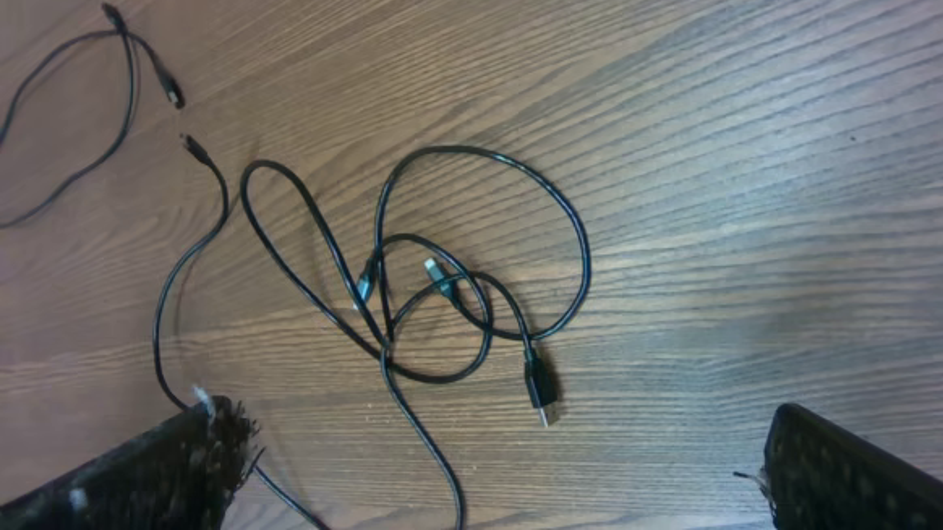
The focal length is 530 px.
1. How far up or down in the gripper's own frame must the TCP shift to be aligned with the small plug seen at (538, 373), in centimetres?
down by 15.3 cm
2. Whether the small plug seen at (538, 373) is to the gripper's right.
yes
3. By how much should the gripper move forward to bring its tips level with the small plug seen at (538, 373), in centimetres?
20.3 cm
